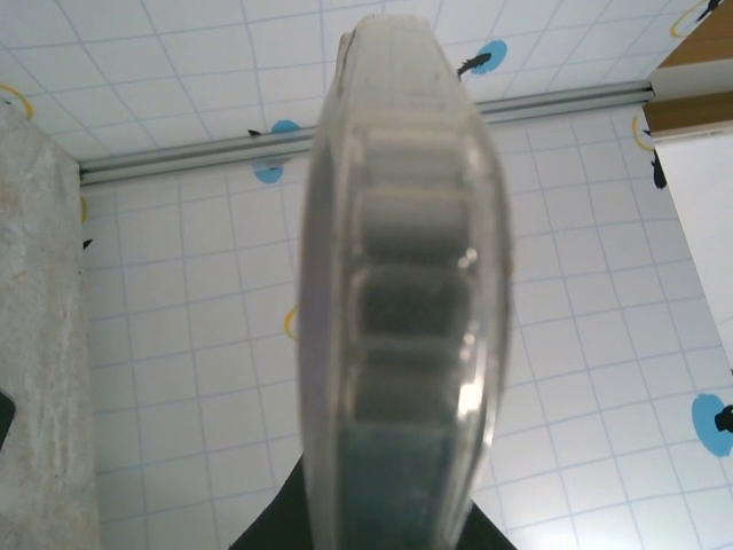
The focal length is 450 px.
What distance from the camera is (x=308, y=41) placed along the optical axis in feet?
1.78

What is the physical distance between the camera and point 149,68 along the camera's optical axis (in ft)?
1.75

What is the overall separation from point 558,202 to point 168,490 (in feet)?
2.45

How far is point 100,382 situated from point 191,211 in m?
0.28

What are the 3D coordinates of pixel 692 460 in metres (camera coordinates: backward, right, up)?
(-0.678, 0.500, -0.279)

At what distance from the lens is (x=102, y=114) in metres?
0.59

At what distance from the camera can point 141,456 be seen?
62.6cm

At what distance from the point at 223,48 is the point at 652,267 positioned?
72.6cm

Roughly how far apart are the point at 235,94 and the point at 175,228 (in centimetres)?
22.9

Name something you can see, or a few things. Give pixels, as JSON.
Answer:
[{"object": "case", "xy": [401, 287]}]

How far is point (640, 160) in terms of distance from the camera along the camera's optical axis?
0.78 metres

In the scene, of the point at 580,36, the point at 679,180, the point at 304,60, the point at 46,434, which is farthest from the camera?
the point at 679,180

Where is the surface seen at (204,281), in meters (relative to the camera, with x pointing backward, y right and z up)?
(-0.686, -0.246, -0.006)

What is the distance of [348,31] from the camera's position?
0.54m

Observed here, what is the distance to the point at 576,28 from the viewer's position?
0.61m

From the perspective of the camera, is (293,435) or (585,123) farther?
(585,123)

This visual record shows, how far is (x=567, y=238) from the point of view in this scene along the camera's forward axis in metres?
0.74

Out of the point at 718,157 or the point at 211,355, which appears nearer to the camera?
the point at 211,355
